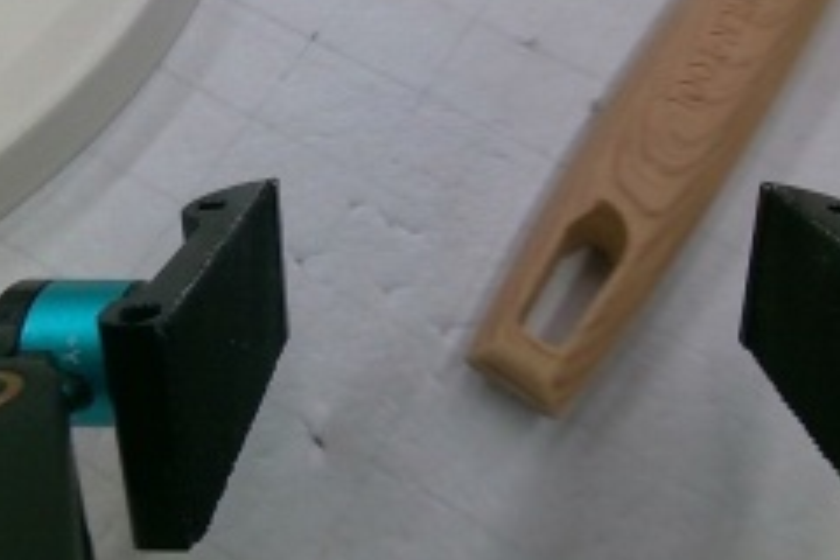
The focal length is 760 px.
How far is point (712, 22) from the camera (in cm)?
12.9
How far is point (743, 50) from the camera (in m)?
0.13
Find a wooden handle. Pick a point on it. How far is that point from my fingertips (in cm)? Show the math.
Where the fingertips would meet: pixel (509, 250), depth ≈ 11.4 cm
Wooden handle: pixel (631, 194), depth ≈ 11.5 cm
Forward = object depth − fingertip depth = 11.5 − 11.4 = 0.1 cm
Right of the fingertips ≈ 1.9 cm
Down from the fingertips ≈ -0.8 cm
Straight-line distance = √(forward² + right² + down²) = √(0.1² + 1.9² + (-0.8)²) = 2.1 cm
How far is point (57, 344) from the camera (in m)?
0.07
